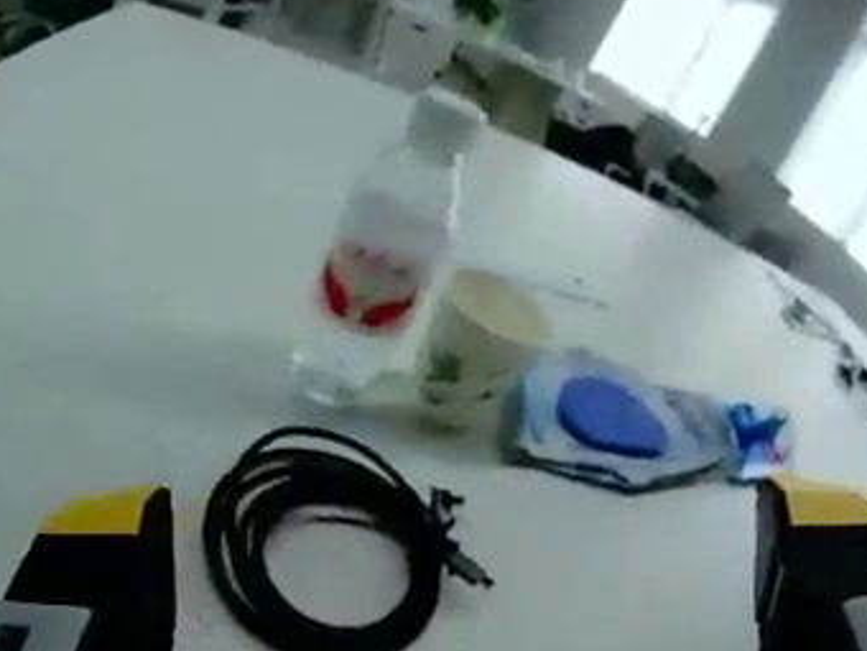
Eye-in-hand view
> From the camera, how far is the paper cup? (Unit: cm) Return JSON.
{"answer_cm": 28.3}
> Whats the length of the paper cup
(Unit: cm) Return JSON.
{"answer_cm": 9.7}
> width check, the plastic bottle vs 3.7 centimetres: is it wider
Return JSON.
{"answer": true}
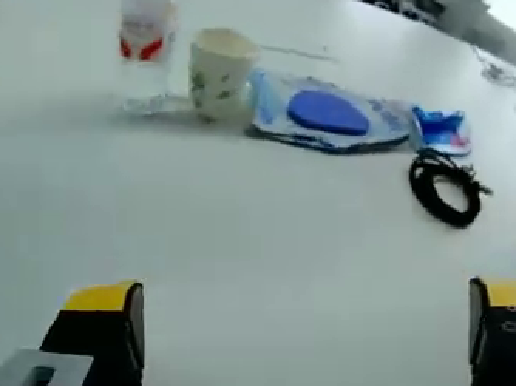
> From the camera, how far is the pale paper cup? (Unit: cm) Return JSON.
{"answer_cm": 29.1}
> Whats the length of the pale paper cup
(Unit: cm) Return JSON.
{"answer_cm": 9.7}
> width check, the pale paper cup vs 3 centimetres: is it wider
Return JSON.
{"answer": true}
